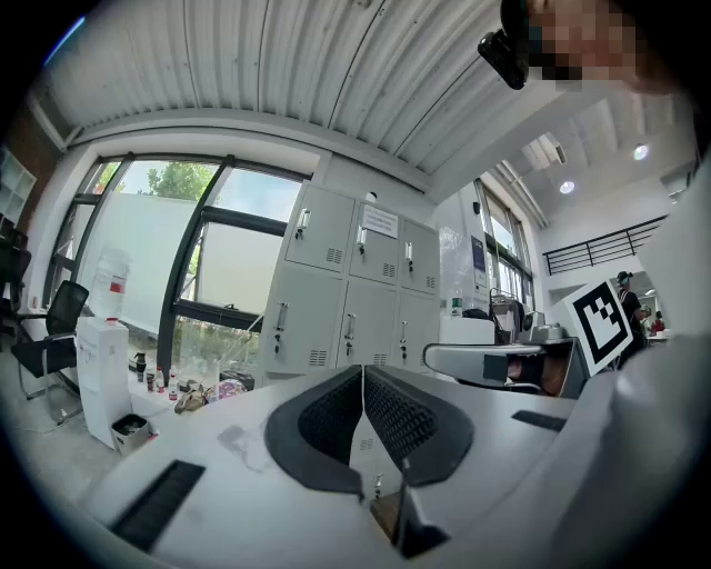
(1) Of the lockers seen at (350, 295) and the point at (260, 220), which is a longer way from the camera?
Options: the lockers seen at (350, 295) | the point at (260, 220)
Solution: the point at (260, 220)
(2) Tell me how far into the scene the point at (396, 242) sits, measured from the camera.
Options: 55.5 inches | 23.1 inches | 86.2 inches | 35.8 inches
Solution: 35.8 inches
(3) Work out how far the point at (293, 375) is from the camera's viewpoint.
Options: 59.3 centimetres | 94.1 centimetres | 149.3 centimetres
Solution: 59.3 centimetres
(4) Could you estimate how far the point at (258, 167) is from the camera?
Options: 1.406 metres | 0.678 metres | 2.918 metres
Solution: 1.406 metres
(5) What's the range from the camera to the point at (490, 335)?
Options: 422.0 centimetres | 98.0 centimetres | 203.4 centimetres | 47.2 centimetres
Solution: 98.0 centimetres
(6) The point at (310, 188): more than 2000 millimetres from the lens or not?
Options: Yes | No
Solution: No
